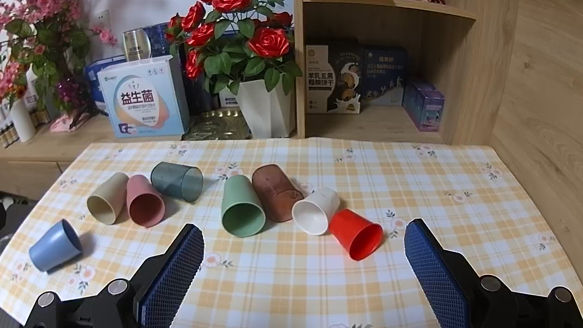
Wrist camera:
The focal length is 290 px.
Question: Is the red cup at (351, 226) narrow enough for a parallel gripper with a 4 inches stroke?
A: Yes
B: No
Answer: A

Question: Toward which side of the frame must the red cup at (351, 226) be moved to get to the potted rose plant at (238, 43)? Select left or right.
A: left
B: right
Answer: A

Question: To place the red cup at (351, 226) at the green cup at (243, 216), which direction across the image would it travel, left or right?
A: left
B: right
Answer: A

Question: Looking at the frame, which way is the potted rose plant at (238, 43) from the green cup at (243, 216), up or down?
A: up
B: down
Answer: A

Question: In the image, does the potted rose plant at (238, 43) appear up or down from the red cup at (351, 226)?
A: up
B: down
Answer: A

Question: what's the camera-frame offset from the red cup at (351, 226) to the white cup at (312, 214) (left/right, up/down, forward/back)?
A: 2.1 inches to the right, 0.1 inches up, 3.0 inches forward
B: 2.1 inches to the left, 0.1 inches up, 3.0 inches forward
Answer: B

